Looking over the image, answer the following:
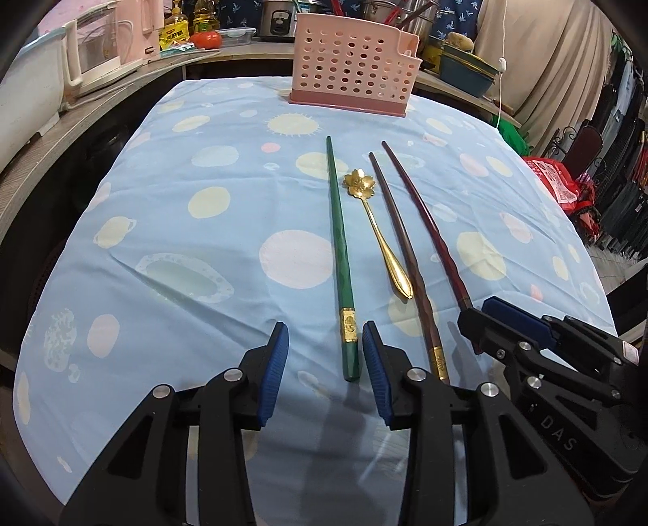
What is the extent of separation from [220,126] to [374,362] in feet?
0.96

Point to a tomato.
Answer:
(205, 39)

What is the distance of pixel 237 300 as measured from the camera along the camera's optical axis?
13.3 cm

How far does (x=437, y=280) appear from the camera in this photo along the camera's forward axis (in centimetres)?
16.0

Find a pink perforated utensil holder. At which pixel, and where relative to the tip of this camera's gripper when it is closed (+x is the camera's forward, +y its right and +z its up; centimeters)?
(352, 73), offset (13.9, 3.9, 29.6)

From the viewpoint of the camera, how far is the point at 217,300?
0.430 feet

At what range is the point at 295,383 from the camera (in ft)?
0.37

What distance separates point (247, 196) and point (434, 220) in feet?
0.51

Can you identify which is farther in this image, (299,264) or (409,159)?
(409,159)

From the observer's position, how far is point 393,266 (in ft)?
0.52

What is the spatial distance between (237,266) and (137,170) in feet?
0.57

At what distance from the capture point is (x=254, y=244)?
0.514 ft

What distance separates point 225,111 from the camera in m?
0.28

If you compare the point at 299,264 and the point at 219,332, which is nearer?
the point at 219,332

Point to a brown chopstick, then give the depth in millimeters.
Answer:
(410, 255), 166 millimeters

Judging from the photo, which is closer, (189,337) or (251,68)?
(189,337)

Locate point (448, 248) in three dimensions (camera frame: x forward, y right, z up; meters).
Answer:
(0.179, 0.097, 0.011)

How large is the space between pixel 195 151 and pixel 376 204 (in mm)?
190

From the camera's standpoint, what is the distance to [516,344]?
9.0 centimetres

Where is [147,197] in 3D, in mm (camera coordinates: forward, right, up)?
(170, -153, 56)

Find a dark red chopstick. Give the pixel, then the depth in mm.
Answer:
(433, 228), 185 mm

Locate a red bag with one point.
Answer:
(555,182)

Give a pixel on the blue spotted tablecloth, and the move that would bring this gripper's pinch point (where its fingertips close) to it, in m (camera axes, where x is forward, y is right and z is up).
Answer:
(182, 242), offset (0.019, -0.096, 0.048)
